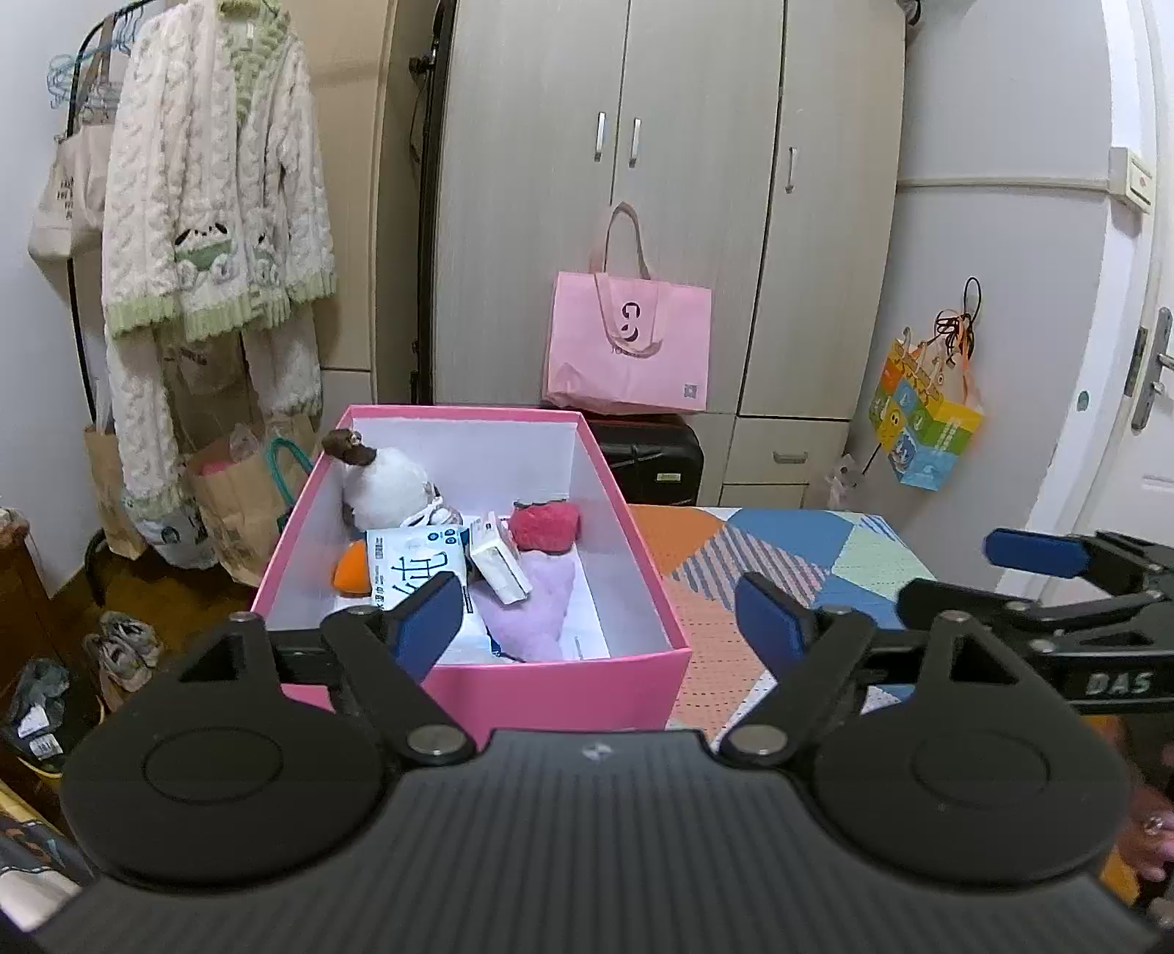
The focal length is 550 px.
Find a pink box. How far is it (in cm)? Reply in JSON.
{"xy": [486, 459], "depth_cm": 46.8}
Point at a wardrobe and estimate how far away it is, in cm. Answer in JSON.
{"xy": [748, 124], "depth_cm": 98.8}
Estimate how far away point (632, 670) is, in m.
0.220
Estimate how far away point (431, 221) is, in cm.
109.8
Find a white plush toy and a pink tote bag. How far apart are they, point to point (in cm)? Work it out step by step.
White plush toy: at (389, 492), depth ≈ 39.6 cm
Pink tote bag: at (629, 343), depth ≈ 104.8 cm
Offset across the image ≈ 33.0 cm
Depth offset = 104.8 - 39.6 = 65.2 cm
Total distance = √(offset across the image² + depth offset²) = √(33.0² + 65.2²) = 73.1 cm
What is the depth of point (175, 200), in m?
0.601
